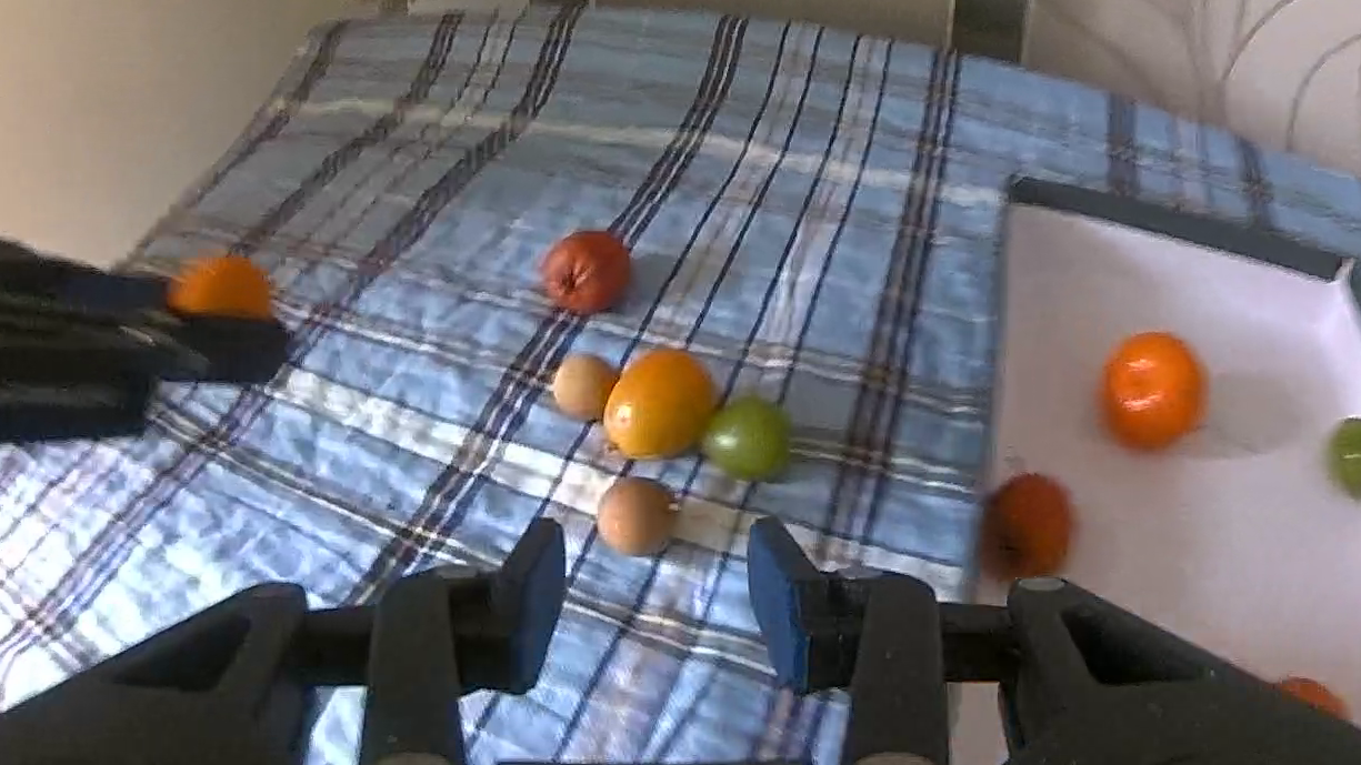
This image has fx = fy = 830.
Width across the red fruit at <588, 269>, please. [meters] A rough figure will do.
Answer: Approximately 0.04 meters.
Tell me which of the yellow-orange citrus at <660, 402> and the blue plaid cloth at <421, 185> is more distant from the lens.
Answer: The blue plaid cloth.
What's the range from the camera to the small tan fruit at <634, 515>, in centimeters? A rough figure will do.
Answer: Looks like 23 centimeters.
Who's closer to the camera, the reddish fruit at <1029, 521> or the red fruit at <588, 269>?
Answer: The reddish fruit, I think.
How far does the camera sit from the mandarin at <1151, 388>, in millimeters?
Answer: That's 232 millimeters.
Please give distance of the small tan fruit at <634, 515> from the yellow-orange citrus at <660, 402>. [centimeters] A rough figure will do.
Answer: About 4 centimeters apart.
